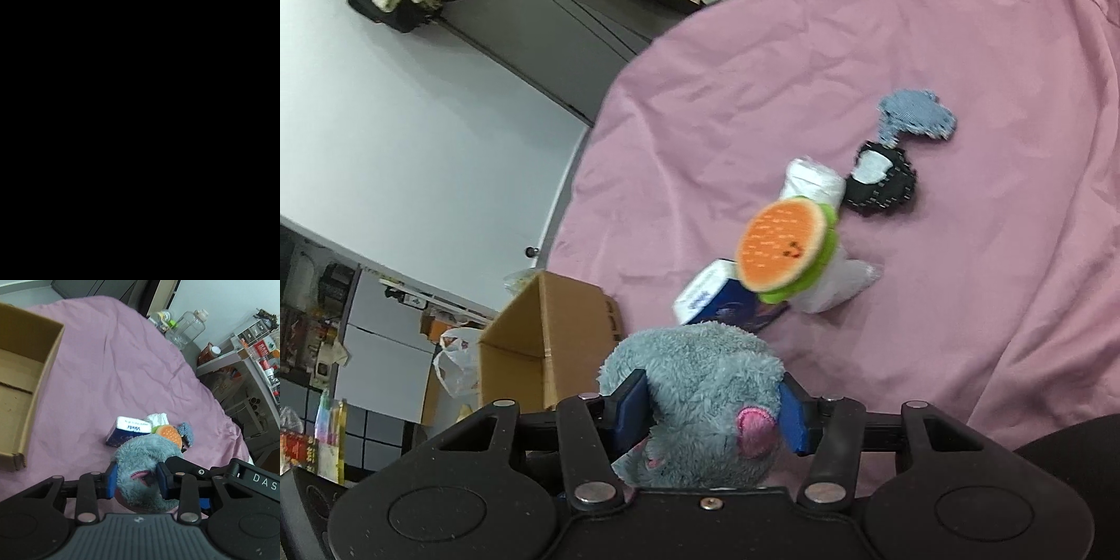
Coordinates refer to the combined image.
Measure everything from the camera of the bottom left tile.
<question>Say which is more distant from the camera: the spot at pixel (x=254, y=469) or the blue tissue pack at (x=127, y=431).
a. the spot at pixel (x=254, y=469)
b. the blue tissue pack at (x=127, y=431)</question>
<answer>b</answer>
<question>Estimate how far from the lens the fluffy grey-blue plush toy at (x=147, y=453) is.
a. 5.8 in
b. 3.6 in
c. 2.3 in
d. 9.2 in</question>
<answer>a</answer>
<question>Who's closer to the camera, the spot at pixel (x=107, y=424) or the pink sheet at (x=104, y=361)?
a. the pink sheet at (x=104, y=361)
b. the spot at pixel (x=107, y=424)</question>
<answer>b</answer>
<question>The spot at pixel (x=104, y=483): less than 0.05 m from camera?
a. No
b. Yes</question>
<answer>a</answer>
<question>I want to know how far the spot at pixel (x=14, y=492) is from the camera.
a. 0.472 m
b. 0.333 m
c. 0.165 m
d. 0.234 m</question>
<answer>c</answer>
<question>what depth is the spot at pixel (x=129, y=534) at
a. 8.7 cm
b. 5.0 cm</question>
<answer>b</answer>
